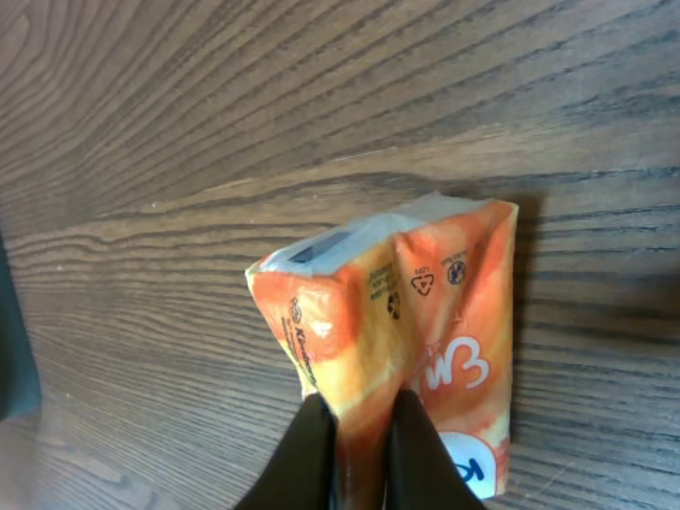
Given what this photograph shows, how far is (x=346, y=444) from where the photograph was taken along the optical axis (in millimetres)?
76

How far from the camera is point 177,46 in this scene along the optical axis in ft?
0.592

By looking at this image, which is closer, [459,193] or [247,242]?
[459,193]

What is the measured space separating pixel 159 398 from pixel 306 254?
201 mm

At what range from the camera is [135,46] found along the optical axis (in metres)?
0.199

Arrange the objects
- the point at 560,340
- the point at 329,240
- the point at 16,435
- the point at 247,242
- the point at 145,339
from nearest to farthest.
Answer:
the point at 329,240, the point at 560,340, the point at 247,242, the point at 145,339, the point at 16,435

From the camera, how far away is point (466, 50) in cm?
11.0

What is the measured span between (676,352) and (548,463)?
43mm

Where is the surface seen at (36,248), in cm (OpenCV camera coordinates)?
(-21.1, -0.4, 32.1)

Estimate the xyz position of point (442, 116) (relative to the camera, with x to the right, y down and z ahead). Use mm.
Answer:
(26, -35, 117)

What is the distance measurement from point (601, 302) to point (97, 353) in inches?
11.19

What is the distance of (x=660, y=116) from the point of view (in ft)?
0.291

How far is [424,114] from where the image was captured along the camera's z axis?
0.120 meters

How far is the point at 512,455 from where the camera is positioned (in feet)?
0.400

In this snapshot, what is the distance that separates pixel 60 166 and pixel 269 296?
25.1cm

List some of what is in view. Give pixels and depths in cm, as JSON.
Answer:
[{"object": "orange packet", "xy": [424, 319], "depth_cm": 8.8}]

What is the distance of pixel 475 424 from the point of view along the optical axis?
0.107 metres

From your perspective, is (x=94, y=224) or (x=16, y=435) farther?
(x=16, y=435)
